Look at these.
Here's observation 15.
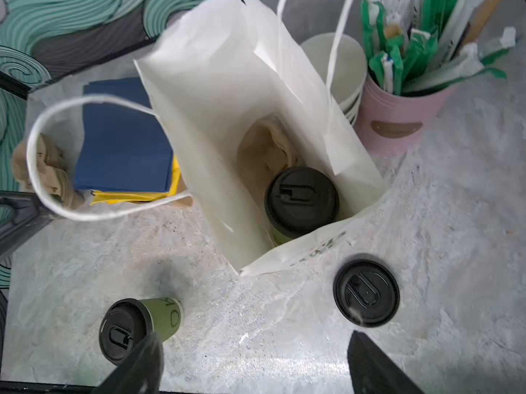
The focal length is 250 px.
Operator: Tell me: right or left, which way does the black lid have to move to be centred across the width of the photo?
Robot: Left
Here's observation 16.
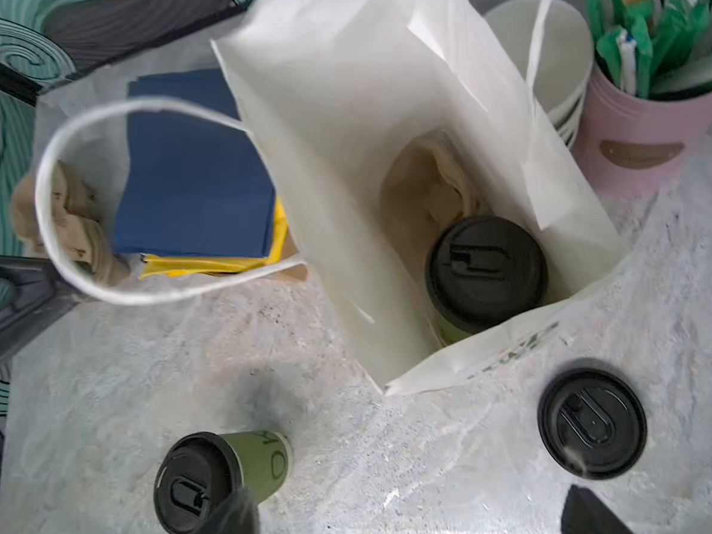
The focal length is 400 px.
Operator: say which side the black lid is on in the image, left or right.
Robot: Right
